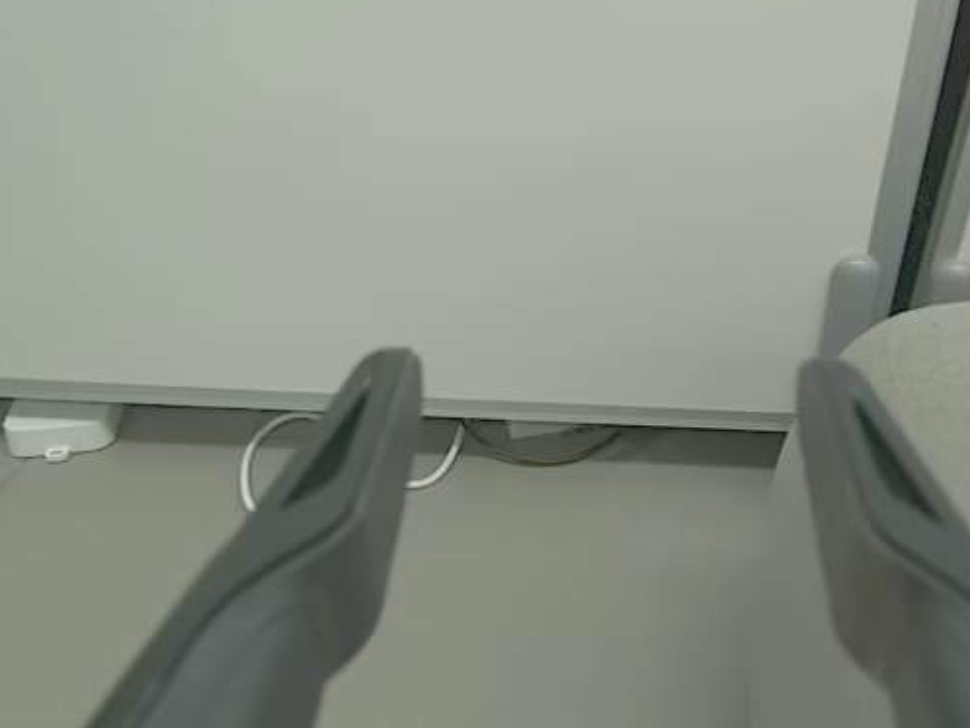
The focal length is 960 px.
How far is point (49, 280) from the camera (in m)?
0.790
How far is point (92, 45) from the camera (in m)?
0.686
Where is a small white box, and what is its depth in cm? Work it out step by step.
Position in the image: (51, 430)
Endpoints: (4, 428), (115, 435)
Size in pixels = sqrt((115 - 4)^2 + (435 - 428)^2) = 111 px
Actual size: about 9.7 cm
Depth = focal length * actual size / size in pixels = 960 * 9.7 / 111 = 83.9 cm
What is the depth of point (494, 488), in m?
0.864
